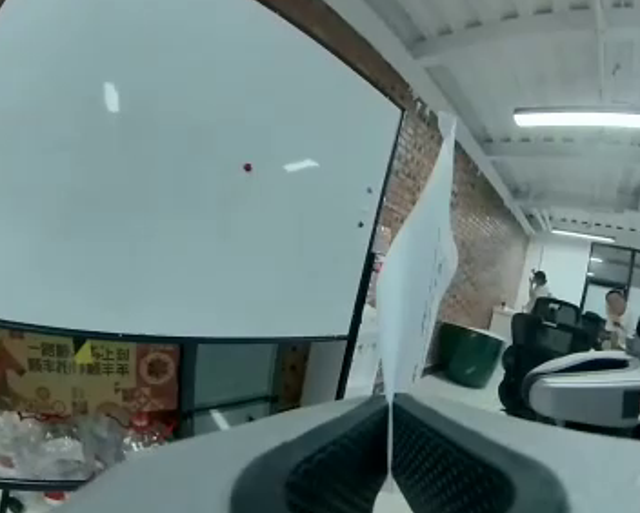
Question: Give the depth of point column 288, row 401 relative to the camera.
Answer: 5.2ft.

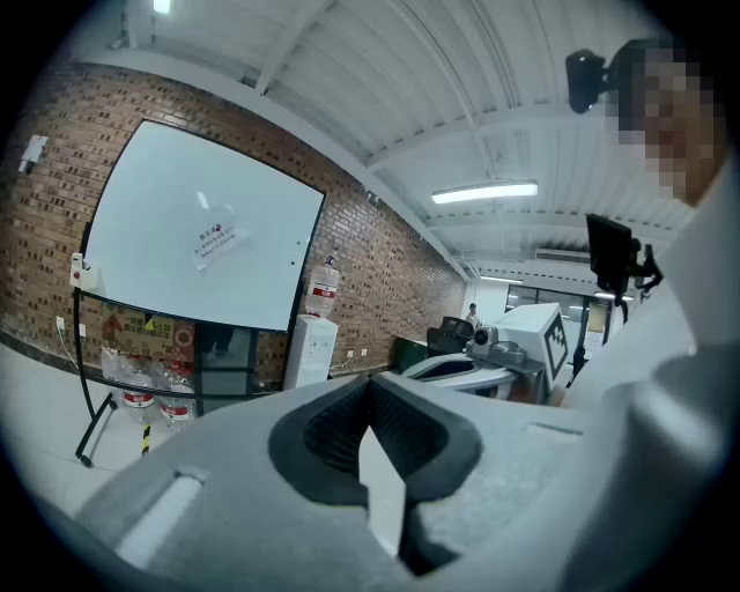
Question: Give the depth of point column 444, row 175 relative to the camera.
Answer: 6.3ft.

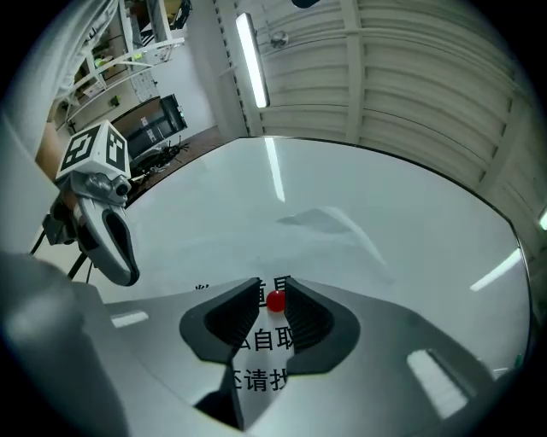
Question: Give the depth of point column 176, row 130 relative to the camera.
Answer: 10.5ft.

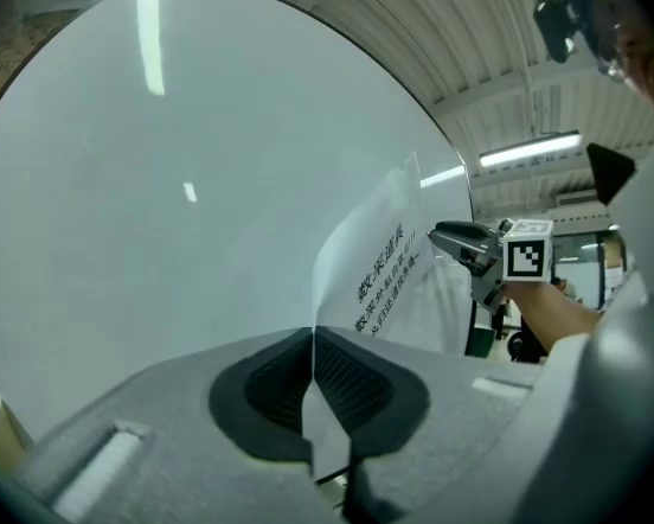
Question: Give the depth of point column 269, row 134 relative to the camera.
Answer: 0.5ft.

